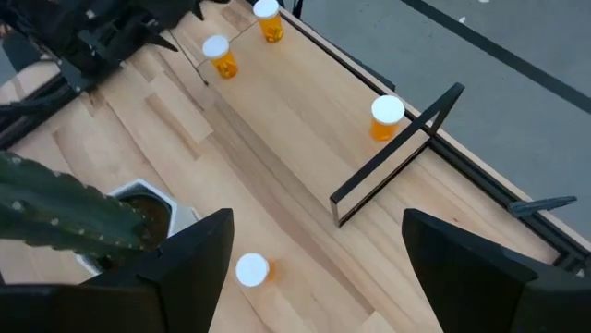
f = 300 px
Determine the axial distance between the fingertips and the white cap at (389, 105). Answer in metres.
0.330 m
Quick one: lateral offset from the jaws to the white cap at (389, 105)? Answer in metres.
0.125 m right
